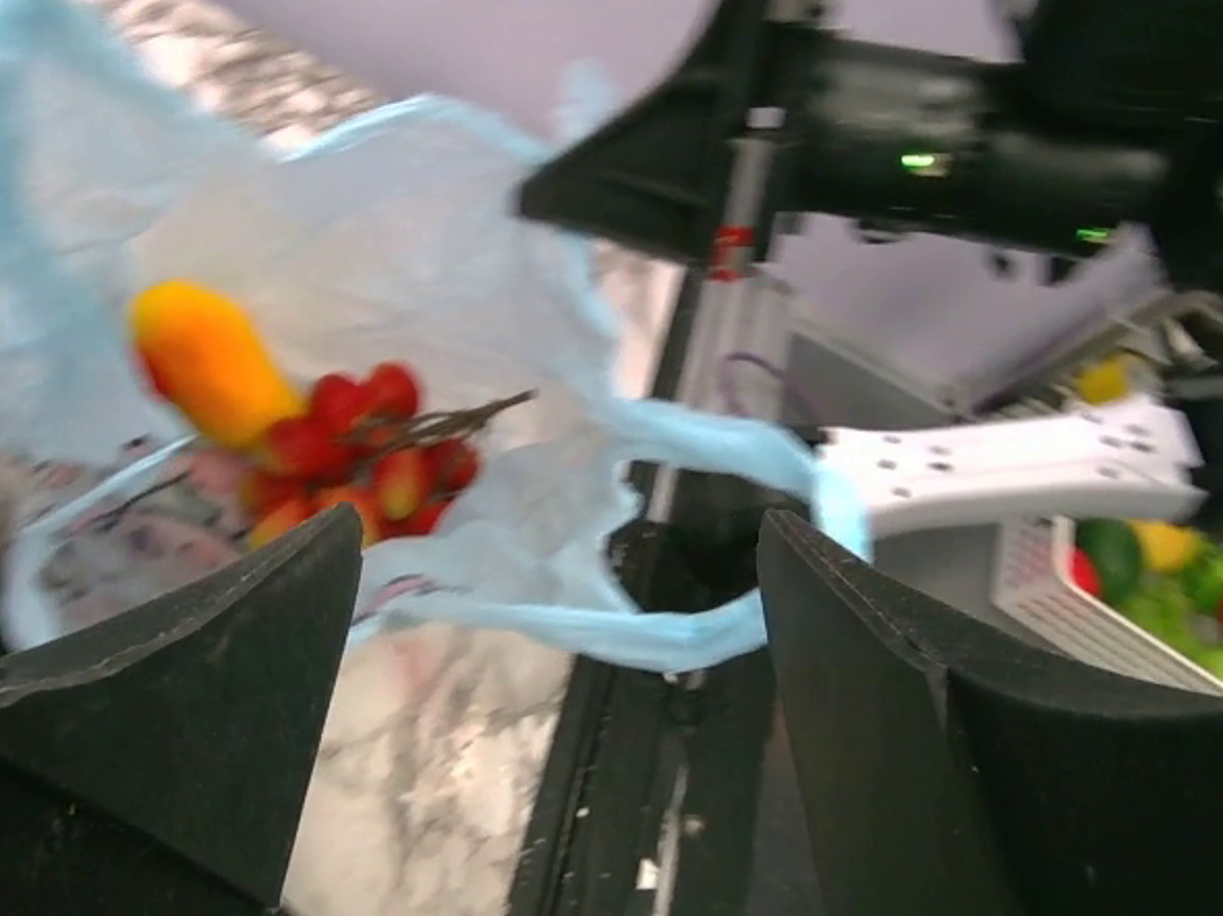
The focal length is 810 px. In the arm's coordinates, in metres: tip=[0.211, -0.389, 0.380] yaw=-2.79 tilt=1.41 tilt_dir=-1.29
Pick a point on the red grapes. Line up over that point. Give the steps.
Red grapes: at (370, 450)
Where the gripper would land: (308, 770)
Gap right in the image ≈ 0.001 m
Gap up in the image ≈ 0.167 m
Image right, in the arm's axes = (cos(yaw), sin(yaw)) = (cos(-2.79), sin(-2.79)) = (-0.939, -0.344)
Image up, in the arm's axes = (-sin(yaw), cos(yaw)) = (0.344, -0.939)
Move = gap right * image right + gap up * image up = 0.001 * (-0.939, -0.344) + 0.167 * (0.344, -0.939) = (0.057, -0.157) m
Goal = tip + move = (0.211, -0.389) + (0.057, -0.157) = (0.268, -0.546) m
Length of the move = sqrt(0.057^2 + (-0.157)^2) = 0.167 m
Lined up before moving (within 0.02 m)? 0.167 >= 0.02, so no
